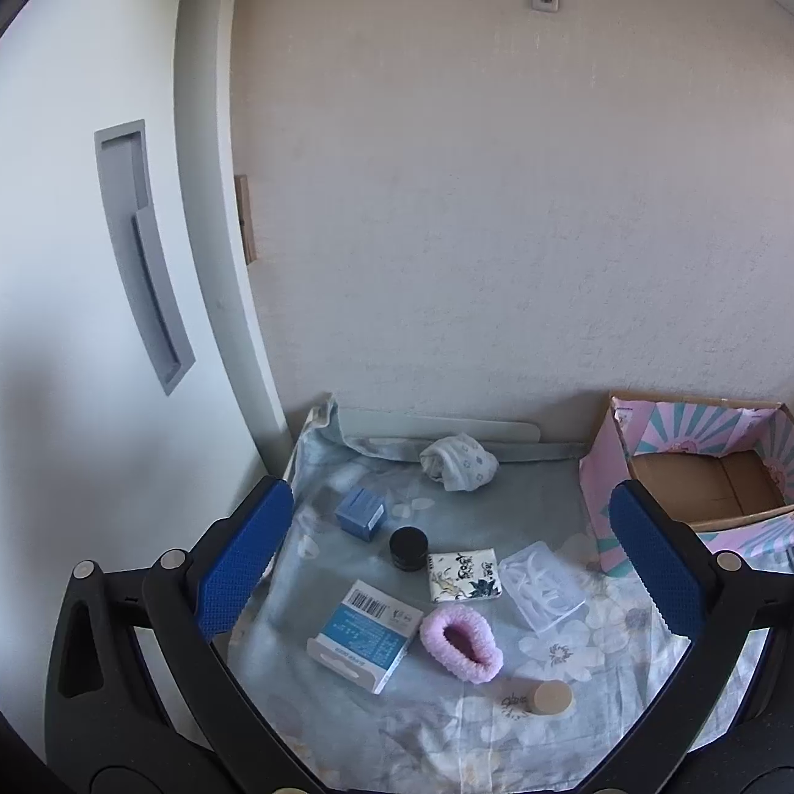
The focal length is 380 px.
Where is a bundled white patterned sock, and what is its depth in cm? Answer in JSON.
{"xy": [457, 462], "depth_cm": 38.5}
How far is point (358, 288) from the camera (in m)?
0.353
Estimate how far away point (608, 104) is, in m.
0.221
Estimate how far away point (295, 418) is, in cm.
43.3
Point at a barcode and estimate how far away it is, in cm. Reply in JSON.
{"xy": [368, 604], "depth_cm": 26.9}
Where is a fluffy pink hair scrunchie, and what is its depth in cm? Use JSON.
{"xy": [457, 635], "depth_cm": 25.0}
